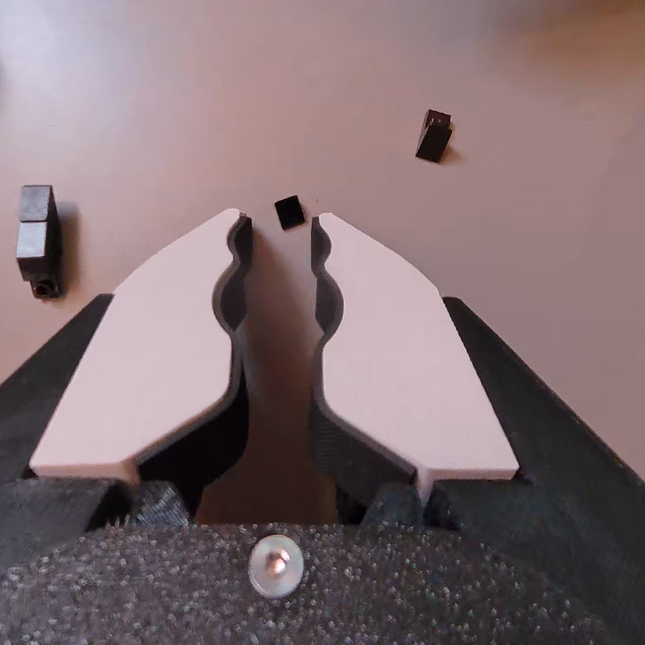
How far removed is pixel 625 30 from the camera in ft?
0.52

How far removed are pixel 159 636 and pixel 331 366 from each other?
4.3 cm

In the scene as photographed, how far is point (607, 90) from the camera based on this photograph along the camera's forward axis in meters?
0.16

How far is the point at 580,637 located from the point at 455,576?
1.2 cm

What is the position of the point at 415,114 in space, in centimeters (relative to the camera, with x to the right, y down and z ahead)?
(3.1, -7.2, 15.0)

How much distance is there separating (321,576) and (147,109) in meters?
0.14

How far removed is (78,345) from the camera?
79 mm

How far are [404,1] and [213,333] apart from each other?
141 millimetres

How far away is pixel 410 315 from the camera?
92mm

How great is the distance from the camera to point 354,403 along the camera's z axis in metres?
0.07

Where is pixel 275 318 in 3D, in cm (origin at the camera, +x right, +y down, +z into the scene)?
(-1.6, -0.3, 14.6)

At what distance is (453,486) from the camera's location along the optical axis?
0.222ft

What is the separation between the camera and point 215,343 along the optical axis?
82mm

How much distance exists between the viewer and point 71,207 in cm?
13.5

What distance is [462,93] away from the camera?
0.15 metres

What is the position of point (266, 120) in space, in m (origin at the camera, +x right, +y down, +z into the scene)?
(-0.019, -0.068, 0.143)
